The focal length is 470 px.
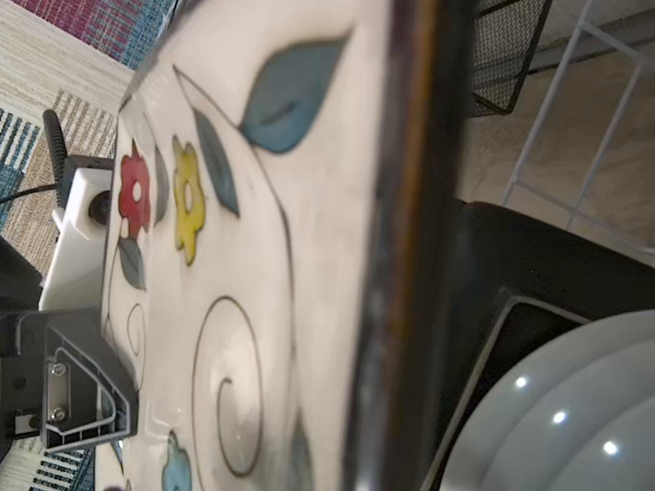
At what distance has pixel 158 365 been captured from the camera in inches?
6.09

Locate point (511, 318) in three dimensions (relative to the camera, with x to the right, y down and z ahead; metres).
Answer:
(0.080, 0.031, 0.242)

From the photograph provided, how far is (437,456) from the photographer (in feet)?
0.788

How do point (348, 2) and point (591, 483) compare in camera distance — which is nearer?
point (348, 2)

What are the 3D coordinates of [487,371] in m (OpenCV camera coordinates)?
(0.069, 0.054, 0.241)

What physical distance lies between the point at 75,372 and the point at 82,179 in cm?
9.1

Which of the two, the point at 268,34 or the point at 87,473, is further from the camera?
the point at 87,473

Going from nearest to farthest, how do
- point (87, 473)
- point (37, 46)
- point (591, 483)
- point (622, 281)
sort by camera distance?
point (591, 483) < point (622, 281) < point (37, 46) < point (87, 473)

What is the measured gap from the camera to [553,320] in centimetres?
24.3

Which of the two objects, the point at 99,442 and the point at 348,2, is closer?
the point at 348,2

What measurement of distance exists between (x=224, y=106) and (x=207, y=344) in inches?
2.11

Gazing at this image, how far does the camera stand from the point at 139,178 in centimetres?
18.3

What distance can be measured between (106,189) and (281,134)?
19.5 centimetres

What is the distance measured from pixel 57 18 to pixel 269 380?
77.6 cm

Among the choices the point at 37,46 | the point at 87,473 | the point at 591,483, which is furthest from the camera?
the point at 87,473

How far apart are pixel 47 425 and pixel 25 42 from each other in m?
0.637

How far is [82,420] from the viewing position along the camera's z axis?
216 mm

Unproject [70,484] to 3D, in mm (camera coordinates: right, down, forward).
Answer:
(-430, 378, 725)

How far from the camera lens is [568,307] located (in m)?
0.244

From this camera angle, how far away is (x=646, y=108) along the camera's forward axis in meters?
0.466

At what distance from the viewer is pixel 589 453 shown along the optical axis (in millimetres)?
202

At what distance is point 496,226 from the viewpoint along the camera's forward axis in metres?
0.253

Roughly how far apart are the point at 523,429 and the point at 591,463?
0.026 metres
